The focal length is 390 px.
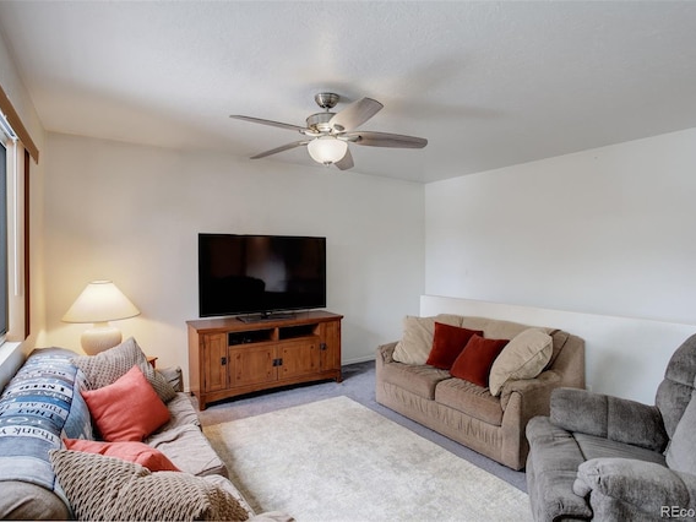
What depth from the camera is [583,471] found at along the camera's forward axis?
1.49 meters

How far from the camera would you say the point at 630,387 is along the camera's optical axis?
2792 millimetres

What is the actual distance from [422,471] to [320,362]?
6.01 feet

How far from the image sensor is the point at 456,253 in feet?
17.0

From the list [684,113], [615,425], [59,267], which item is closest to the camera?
[615,425]

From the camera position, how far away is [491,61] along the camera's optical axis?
2.08m

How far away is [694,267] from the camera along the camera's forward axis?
3.17 m

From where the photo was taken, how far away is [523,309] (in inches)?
133

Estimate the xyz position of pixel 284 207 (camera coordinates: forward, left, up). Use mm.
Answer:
(4457, 717, 607)

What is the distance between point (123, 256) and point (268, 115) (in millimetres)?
1953

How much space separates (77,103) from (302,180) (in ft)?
7.58

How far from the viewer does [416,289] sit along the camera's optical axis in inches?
218

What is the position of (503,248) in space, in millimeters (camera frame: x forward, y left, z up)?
(4624, -1833, 152)

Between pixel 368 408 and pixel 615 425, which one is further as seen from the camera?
pixel 368 408

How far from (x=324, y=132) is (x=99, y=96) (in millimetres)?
1501

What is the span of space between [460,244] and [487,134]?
2.03 m

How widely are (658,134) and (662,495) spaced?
10.2 feet

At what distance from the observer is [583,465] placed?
4.99ft

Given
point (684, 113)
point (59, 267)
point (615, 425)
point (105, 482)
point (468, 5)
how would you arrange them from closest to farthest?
1. point (105, 482)
2. point (468, 5)
3. point (615, 425)
4. point (684, 113)
5. point (59, 267)

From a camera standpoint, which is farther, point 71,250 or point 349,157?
point 71,250

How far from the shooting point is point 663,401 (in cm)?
203

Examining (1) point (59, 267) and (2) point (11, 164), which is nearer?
(2) point (11, 164)

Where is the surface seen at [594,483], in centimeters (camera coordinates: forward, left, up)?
(142, -89, -81)
